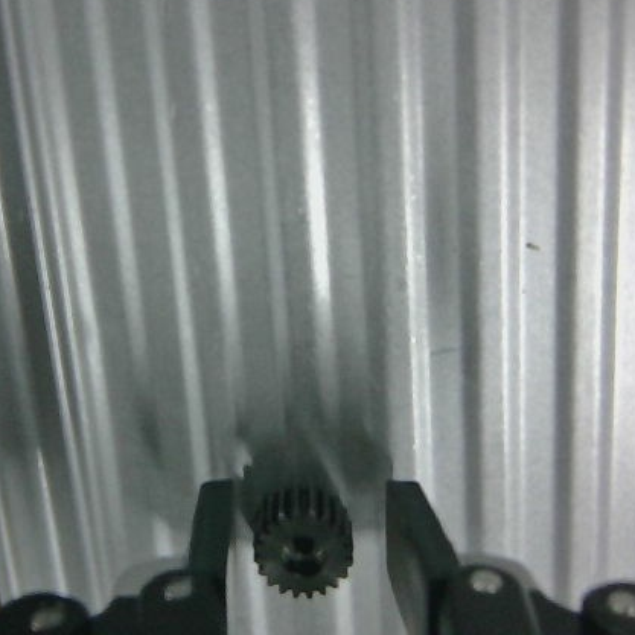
In reality, the small black toothed bearing gear is twenty-one millimetres wide.
The depth at the small black toothed bearing gear is one hundred fifty millimetres.
